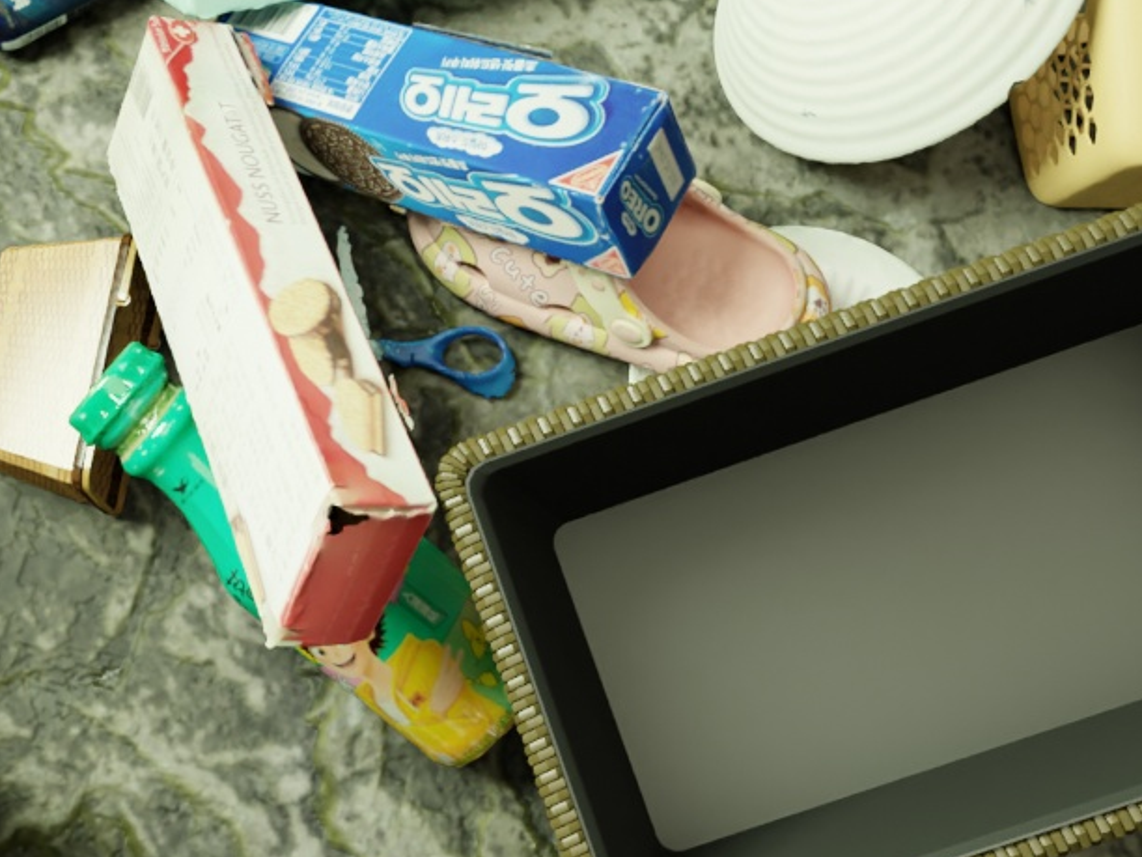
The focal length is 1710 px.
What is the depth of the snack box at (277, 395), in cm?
64.5
